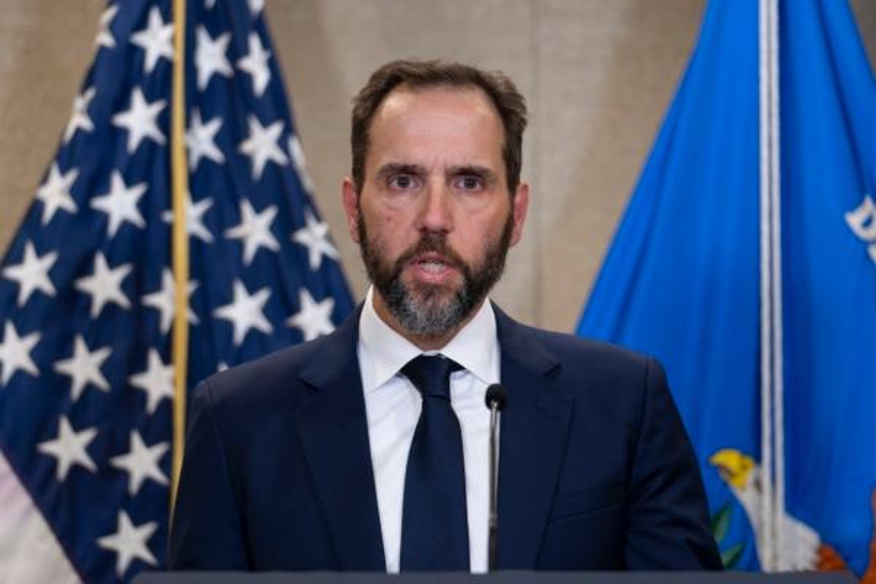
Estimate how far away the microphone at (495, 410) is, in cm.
295.7
